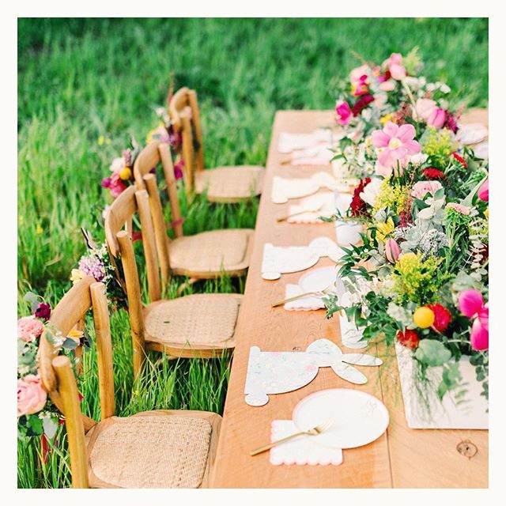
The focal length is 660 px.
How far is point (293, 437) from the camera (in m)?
1.40
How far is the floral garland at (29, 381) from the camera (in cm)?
144.0
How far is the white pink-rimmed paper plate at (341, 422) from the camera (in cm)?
145.4
